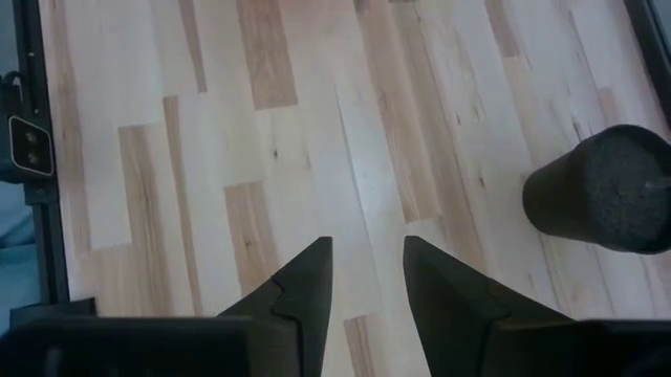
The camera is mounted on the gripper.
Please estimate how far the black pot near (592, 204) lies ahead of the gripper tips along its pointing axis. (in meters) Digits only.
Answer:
0.187
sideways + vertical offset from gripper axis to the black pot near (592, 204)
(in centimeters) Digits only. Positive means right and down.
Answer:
(+22.1, +6.4)
